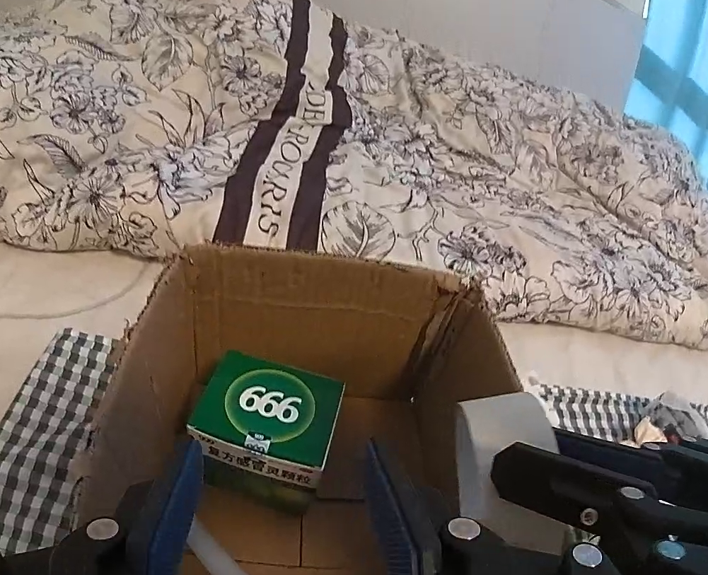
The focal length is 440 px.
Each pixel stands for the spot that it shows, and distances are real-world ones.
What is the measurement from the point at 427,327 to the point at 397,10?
1007 millimetres

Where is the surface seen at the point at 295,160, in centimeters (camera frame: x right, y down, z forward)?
(-7.7, -17.9, 59.0)

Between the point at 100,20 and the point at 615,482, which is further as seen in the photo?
the point at 100,20

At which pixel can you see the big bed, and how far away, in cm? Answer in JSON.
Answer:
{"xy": [29, 305], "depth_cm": 40.2}

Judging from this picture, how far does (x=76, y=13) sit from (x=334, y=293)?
2.200 ft

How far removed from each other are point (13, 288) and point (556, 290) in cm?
68.0

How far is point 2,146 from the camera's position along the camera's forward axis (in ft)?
1.41

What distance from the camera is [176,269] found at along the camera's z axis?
26.9 centimetres

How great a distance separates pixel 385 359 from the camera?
0.36 meters

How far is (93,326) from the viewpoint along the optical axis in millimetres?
398

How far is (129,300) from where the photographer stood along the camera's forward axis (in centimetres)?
44.1

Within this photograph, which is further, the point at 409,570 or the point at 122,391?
the point at 122,391

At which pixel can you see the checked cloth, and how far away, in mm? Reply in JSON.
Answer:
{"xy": [43, 411], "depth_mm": 295}

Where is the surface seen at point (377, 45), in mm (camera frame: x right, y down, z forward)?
(66, -494, 794)

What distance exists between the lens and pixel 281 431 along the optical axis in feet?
0.86

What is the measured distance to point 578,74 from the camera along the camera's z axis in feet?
3.55

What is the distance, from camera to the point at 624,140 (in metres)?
0.73

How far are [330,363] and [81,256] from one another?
0.37m

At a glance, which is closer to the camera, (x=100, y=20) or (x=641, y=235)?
(x=100, y=20)
